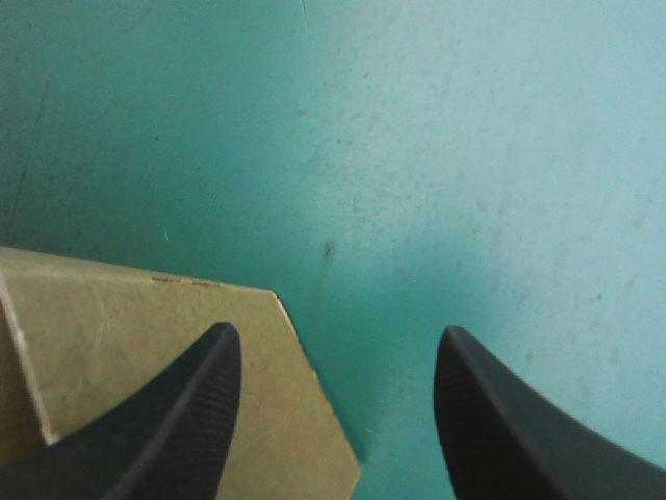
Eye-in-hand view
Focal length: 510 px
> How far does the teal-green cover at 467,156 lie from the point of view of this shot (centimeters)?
Depth: 26.2 centimeters.
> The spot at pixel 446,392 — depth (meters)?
The camera is 0.109 meters from the spot at pixel 446,392.
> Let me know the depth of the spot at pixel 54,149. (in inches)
I'd estimate 12.2 inches.
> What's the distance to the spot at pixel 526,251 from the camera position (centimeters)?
It's roughly 25.5 centimeters from the lens.
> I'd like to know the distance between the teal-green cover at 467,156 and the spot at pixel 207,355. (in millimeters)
They're about 197 millimeters apart.
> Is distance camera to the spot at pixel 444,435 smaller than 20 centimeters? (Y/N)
Y.
